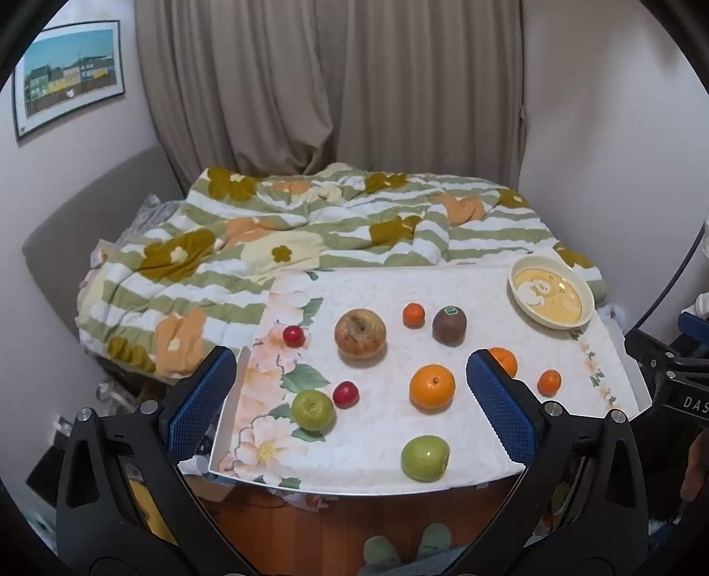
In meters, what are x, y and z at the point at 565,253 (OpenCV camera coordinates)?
(0.666, -0.055, 0.665)

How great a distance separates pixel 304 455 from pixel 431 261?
0.626 metres

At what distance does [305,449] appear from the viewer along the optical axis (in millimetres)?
281

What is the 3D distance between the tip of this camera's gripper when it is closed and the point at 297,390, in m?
0.266

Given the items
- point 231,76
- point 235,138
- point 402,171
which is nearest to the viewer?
point 231,76

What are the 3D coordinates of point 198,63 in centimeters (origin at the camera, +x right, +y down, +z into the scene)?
(-83.0, -111.8, 96.4)

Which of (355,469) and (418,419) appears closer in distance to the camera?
(355,469)

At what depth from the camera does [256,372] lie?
368mm

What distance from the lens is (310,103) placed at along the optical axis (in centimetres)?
117.1

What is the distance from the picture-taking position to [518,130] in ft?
3.860

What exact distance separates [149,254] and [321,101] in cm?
104.2

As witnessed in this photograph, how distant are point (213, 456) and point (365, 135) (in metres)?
1.540

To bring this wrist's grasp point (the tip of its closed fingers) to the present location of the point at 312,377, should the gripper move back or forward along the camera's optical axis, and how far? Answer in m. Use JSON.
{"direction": "forward", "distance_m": 0.234}

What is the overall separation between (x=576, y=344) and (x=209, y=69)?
1.826m

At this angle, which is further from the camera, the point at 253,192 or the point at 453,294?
the point at 253,192

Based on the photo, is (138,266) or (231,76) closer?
(138,266)

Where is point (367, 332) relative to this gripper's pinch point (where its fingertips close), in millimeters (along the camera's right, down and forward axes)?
(19, 47, 228)

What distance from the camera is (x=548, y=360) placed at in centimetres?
34.0

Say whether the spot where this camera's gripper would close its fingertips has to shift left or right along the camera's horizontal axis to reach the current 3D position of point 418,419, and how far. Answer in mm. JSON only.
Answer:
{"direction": "right", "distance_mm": 84}

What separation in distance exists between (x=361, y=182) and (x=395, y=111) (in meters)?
0.481

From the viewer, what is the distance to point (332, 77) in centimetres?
116.6

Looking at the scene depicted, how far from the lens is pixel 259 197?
107.0 centimetres

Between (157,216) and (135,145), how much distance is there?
512 mm

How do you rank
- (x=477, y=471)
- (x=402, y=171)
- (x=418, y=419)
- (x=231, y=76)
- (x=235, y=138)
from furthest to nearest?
(x=402, y=171) > (x=235, y=138) > (x=231, y=76) > (x=418, y=419) > (x=477, y=471)

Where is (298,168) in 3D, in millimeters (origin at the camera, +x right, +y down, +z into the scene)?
(-314, -587, 1459)

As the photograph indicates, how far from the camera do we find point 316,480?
0.794ft

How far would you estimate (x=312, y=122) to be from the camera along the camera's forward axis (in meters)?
1.230
